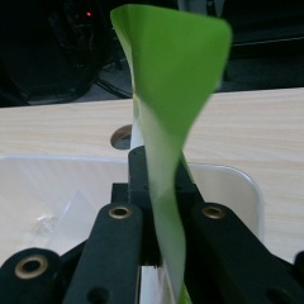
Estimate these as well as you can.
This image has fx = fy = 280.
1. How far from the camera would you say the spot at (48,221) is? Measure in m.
Along the camera's viewing axis, the spot at (48,221) is 0.292 metres out.
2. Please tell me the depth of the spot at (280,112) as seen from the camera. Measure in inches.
Looking through the camera, the spot at (280,112) is about 13.3 inches away.
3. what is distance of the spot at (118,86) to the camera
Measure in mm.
Relative to the camera, the spot at (118,86) sits at a depth of 1711 millimetres.
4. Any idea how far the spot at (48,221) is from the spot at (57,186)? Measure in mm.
The segment joining the spot at (48,221) and the spot at (57,186) has a length of 60 millimetres.
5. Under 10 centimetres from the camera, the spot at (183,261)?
yes
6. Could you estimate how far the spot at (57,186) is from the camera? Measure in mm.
Looking through the camera, the spot at (57,186) is about 257 millimetres away.
